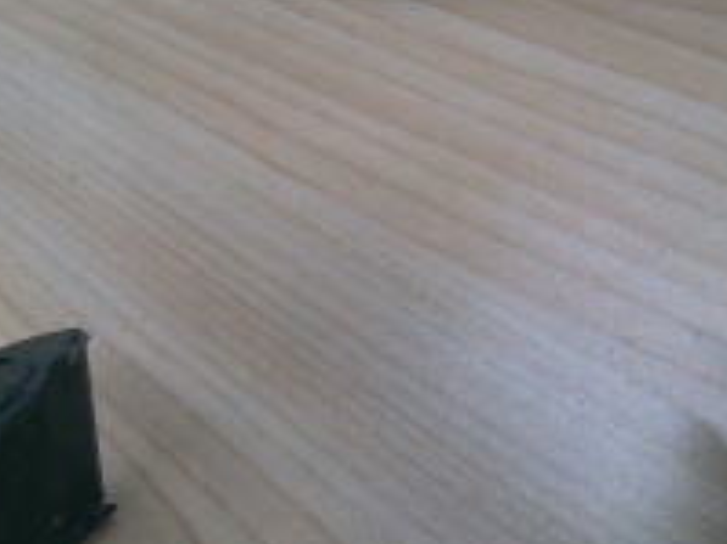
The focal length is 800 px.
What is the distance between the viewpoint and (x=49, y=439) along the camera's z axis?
7.1cm

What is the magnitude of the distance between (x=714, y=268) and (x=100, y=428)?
9.0 centimetres

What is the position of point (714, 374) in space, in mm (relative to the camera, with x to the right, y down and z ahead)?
(48, 14, 108)

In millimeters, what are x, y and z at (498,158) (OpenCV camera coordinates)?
(21, -18, 127)

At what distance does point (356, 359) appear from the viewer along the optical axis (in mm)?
109

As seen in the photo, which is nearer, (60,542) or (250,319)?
(60,542)

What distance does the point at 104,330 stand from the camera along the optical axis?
111 millimetres

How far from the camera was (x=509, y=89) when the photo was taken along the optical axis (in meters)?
0.13

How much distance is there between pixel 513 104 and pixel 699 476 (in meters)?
0.07

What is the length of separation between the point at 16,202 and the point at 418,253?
62 millimetres

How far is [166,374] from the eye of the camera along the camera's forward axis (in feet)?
0.35

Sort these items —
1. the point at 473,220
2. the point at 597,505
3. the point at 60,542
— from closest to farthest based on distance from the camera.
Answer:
the point at 60,542 → the point at 597,505 → the point at 473,220

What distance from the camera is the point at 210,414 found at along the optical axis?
0.10 metres

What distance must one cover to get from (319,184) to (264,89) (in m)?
0.02

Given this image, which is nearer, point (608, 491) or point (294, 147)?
point (608, 491)

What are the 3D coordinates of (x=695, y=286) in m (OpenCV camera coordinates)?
(0.048, 0.002, 0.115)

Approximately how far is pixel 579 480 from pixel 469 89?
0.220ft

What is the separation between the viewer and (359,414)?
105 mm

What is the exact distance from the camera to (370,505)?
0.323 ft

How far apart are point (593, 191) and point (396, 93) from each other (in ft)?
0.12

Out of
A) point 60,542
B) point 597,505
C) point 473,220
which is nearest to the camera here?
point 60,542

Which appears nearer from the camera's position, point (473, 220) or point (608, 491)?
point (608, 491)

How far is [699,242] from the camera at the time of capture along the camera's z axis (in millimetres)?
119
